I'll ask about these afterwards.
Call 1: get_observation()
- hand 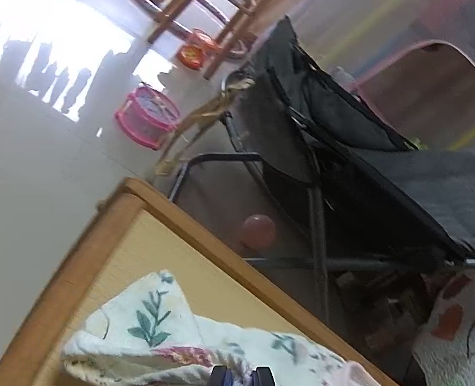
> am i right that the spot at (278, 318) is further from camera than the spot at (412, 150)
no
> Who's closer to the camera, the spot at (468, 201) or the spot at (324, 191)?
the spot at (324, 191)
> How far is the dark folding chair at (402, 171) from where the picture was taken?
about 113.5 centimeters
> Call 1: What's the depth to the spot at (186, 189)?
about 118.0 centimeters
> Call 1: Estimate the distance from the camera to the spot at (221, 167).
about 137.6 centimeters
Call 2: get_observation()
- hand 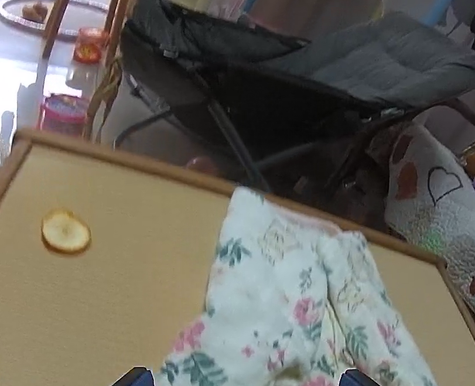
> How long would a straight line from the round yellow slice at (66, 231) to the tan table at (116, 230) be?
about 4.0 centimeters
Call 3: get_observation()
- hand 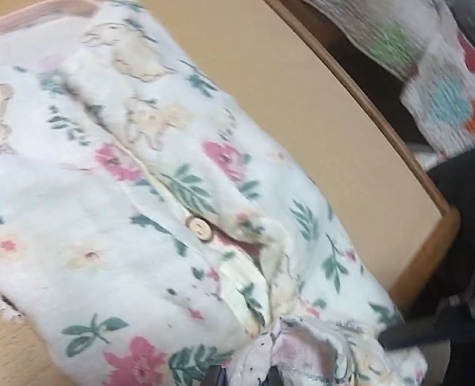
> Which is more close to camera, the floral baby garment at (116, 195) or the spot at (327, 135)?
the floral baby garment at (116, 195)
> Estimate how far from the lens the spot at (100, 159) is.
about 19.6 centimeters
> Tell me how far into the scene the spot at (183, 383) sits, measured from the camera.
about 15.8 centimeters
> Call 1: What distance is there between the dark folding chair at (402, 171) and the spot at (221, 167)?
about 55.1 centimeters
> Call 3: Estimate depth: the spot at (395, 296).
about 26.9 centimeters
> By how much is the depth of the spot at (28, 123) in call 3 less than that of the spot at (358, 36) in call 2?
102.5 centimeters
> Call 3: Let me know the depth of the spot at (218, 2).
about 34.5 centimeters
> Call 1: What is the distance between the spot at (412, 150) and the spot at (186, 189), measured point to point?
about 64.2 centimeters
